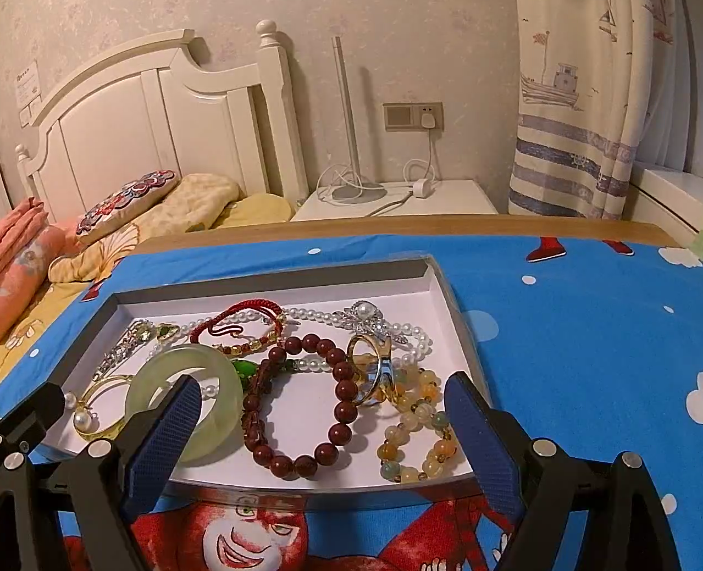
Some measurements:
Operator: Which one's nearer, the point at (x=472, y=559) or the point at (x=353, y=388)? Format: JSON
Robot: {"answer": "point at (x=472, y=559)"}
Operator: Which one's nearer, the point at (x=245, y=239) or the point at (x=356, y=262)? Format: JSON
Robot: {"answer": "point at (x=356, y=262)"}
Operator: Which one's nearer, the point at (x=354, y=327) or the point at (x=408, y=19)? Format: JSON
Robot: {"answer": "point at (x=354, y=327)"}
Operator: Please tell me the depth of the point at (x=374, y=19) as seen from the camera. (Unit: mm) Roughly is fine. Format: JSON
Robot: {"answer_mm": 753}
